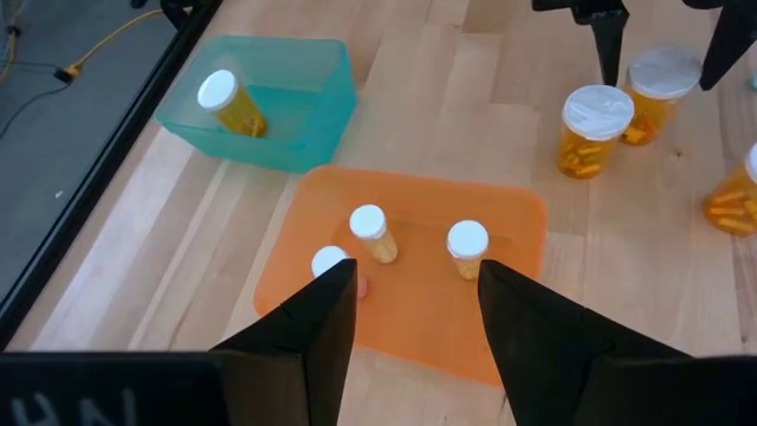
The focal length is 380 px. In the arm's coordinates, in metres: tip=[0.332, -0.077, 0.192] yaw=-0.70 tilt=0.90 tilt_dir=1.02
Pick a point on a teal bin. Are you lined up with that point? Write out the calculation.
Teal bin: at (292, 71)
Spot straight below the gripper: (449, 382)
Offset right in the image: about -0.146 m
Offset up in the image: about 0.327 m
Image right, in the arm's axes = (cos(yaw), sin(yaw)) = (cos(-0.70), sin(-0.70)) = (0.765, -0.644)
Image up, in the arm's axes = (-sin(yaw), cos(yaw)) = (0.644, 0.765)
Move = offset right * image right + offset up * image up = -0.146 * (0.765, -0.644) + 0.327 * (0.644, 0.765) = (0.099, 0.344) m
Target = tip + move = (0.332, -0.077) + (0.099, 0.344) = (0.431, 0.267) m
Length of the move = sqrt(0.099^2 + 0.344^2) = 0.358 m
Lined up (within 0.02 m)? 0.358 >= 0.02, so no
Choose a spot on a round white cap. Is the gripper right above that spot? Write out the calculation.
Round white cap: at (217, 90)
Spot straight below the gripper: (449, 382)
Offset right in the image: about -0.204 m
Offset up in the image: about 0.265 m
Image right, in the arm's axes = (cos(yaw), sin(yaw)) = (cos(-0.70), sin(-0.70)) = (0.765, -0.644)
Image up, in the arm's axes = (-sin(yaw), cos(yaw)) = (0.644, 0.765)
Move = offset right * image right + offset up * image up = -0.204 * (0.765, -0.644) + 0.265 * (0.644, 0.765) = (0.015, 0.334) m
Target = tip + move = (0.332, -0.077) + (0.015, 0.334) = (0.347, 0.257) m
Length of the move = sqrt(0.015^2 + 0.334^2) = 0.334 m
Lined up (within 0.02 m)? 0.334 >= 0.02, so no
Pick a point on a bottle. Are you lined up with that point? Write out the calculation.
Bottle: at (597, 110)
Spot straight below the gripper: (449, 382)
Offset right in the image: about 0.126 m
Offset up in the image: about 0.169 m
Image right, in the arm's axes = (cos(yaw), sin(yaw)) = (cos(-0.70), sin(-0.70)) = (0.765, -0.644)
Image up, in the arm's axes = (-sin(yaw), cos(yaw)) = (0.644, 0.765)
Move = offset right * image right + offset up * image up = 0.126 * (0.765, -0.644) + 0.169 * (0.644, 0.765) = (0.205, 0.048) m
Target = tip + move = (0.332, -0.077) + (0.205, 0.048) = (0.537, -0.029) m
Length of the move = sqrt(0.205^2 + 0.048^2) = 0.211 m
Lined up (within 0.02 m)? 0.211 >= 0.02, so no
